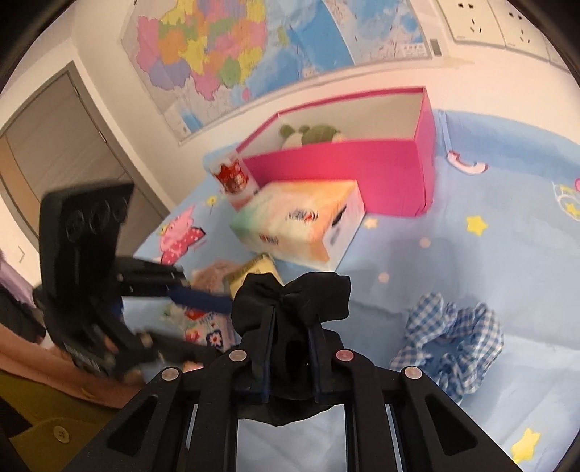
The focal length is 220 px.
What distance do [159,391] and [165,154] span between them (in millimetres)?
1172

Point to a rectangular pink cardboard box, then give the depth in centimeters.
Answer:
[340, 163], 20.5 centimeters

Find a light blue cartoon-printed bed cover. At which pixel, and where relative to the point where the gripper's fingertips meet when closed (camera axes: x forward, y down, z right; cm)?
(471, 261), offset (2.0, -3.1, 15.5)

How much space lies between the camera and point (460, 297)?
0.451 feet

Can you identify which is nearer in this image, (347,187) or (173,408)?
(173,408)

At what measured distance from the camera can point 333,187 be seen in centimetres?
21.2

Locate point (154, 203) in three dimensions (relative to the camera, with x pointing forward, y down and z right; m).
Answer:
(1.337, -0.372, -0.971)

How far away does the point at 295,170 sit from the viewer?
246mm

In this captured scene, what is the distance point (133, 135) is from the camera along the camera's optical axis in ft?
3.085

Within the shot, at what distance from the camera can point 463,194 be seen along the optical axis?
7.74 inches

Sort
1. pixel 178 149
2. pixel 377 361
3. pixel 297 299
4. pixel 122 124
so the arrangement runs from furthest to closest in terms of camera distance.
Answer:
pixel 122 124 > pixel 178 149 > pixel 377 361 > pixel 297 299

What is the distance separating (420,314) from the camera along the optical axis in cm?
12.3

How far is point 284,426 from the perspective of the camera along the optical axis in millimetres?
132

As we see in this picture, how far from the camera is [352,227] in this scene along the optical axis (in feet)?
0.733

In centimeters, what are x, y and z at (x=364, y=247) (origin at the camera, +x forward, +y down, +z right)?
(21.6, -0.9, 7.3)

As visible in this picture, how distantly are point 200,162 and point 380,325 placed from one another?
2.880ft

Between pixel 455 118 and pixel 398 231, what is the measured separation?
0.223m

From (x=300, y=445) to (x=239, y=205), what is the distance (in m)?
0.268

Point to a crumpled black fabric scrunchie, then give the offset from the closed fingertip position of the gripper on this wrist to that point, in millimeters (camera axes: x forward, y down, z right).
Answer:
(290, 301), offset (-17, -13, -2)

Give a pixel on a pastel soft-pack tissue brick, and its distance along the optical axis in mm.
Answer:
(300, 217), 198 mm

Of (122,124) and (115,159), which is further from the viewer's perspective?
(115,159)
